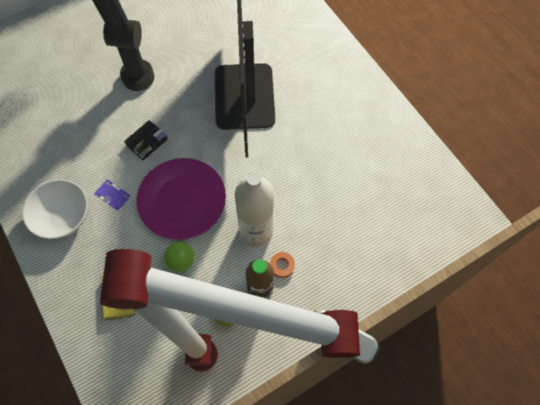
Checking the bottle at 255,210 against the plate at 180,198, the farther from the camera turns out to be the plate.
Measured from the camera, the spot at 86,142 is 1.5 m away.
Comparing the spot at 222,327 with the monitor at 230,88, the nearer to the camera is the spot at 222,327.
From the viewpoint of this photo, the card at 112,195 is 1.4 m away.
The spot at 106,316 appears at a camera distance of 1.3 m.
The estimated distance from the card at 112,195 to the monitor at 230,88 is 0.5 m.
